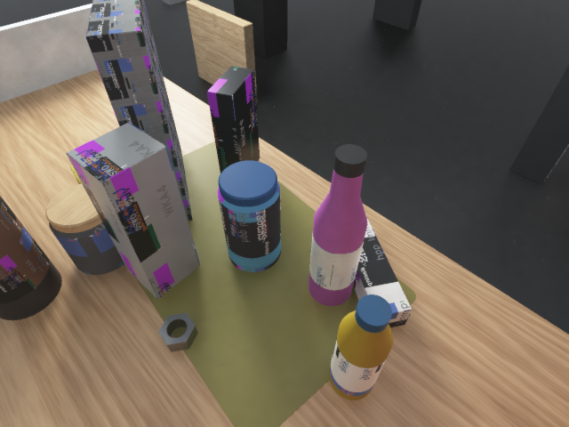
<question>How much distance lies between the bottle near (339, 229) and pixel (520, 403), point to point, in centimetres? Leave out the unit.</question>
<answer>28.4</answer>
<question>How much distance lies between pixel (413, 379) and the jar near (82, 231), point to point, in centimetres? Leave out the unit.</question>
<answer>44.0</answer>
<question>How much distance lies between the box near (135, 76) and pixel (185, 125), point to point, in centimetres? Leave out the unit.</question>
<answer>37.4</answer>
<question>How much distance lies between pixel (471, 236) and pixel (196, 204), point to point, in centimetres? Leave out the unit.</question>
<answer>110.5</answer>
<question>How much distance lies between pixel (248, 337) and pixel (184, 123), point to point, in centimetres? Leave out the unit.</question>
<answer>50.6</answer>
